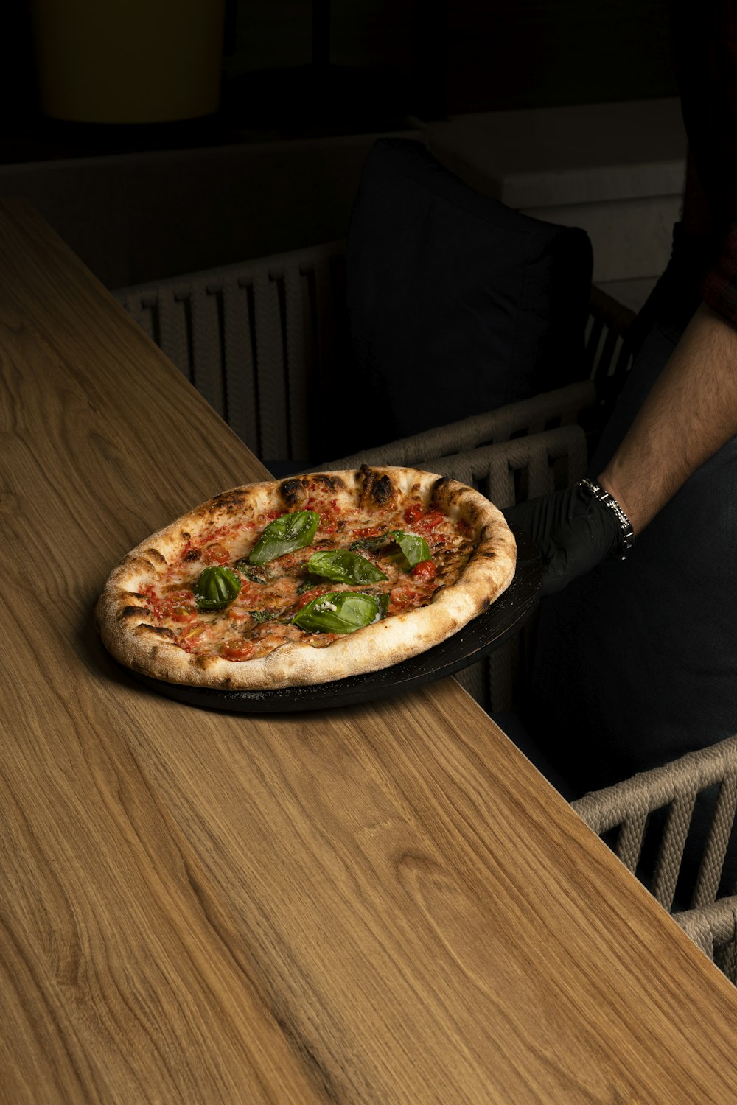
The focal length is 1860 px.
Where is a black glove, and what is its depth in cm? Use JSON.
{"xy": [568, 532], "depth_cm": 150.5}
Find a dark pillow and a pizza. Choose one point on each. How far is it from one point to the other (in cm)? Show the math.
Dark pillow: pixel (452, 300), depth ≈ 186.4 cm
Pizza: pixel (309, 578), depth ≈ 131.2 cm
Gap in the image plane ≈ 29.9 cm
Depth gap = 186.4 - 131.2 = 55.2 cm
Distance = sqrt(gap in the image plane^2 + depth gap^2) = sqrt(29.9^2 + 55.2^2) = 62.8 cm
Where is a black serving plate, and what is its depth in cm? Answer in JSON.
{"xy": [398, 673], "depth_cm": 121.9}
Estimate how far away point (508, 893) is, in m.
1.113
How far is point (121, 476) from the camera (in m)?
1.506
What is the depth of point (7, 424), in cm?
160.4
